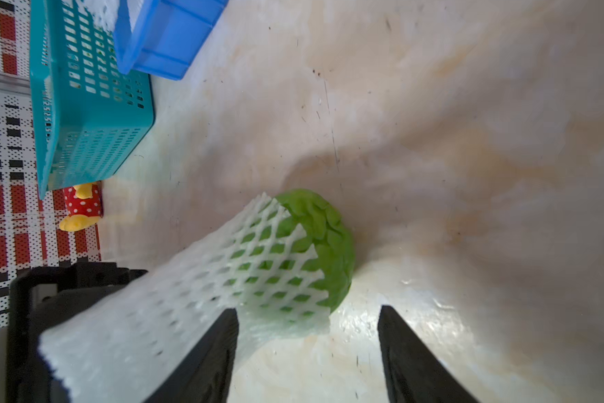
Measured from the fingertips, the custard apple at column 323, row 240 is 1.6 inches away.
